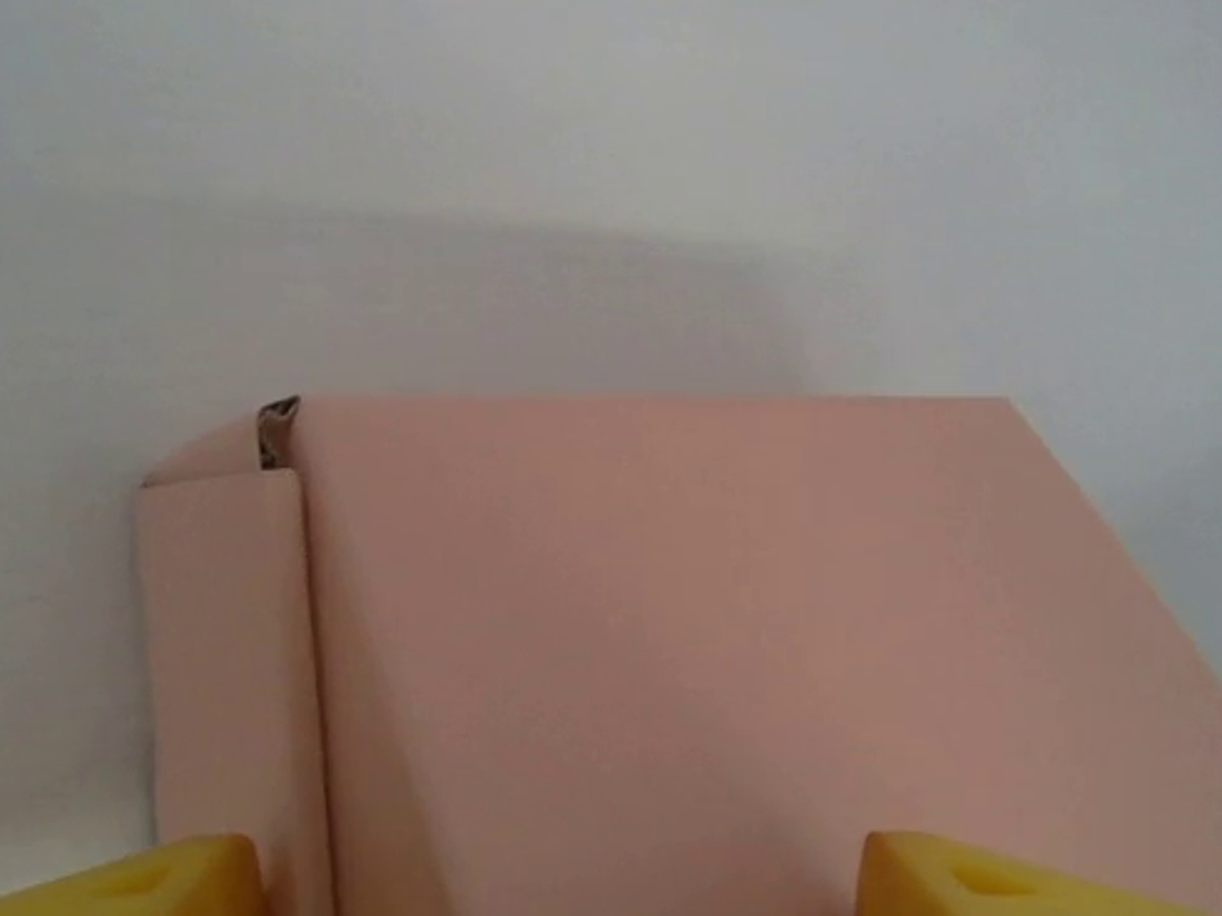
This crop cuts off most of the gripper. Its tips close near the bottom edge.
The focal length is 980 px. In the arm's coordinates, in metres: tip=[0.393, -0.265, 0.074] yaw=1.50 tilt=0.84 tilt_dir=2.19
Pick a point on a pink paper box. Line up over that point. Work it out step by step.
Pink paper box: pixel (653, 650)
Going straight down, the gripper lands at: (540, 887)
Error right in the picture ≈ 0.011 m
Error up in the picture ≈ 0.022 m
Picture right, in the arm's axes = (cos(yaw), sin(yaw)) = (cos(1.50), sin(1.50)) = (0.071, 0.997)
Picture up, in the arm's axes = (-sin(yaw), cos(yaw)) = (-0.997, 0.071)
Move = error right * picture right + error up * picture up = 0.011 * (0.071, 0.997) + 0.022 * (-0.997, 0.071) = (-0.021, 0.013) m
Target = tip + move = (0.393, -0.265) + (-0.021, 0.013) = (0.372, -0.252) m
Distance to move = sqrt((-0.021)^2 + 0.013^2) = 0.025 m
Lined up already (within 0.02 m)? 0.025 >= 0.02, so no
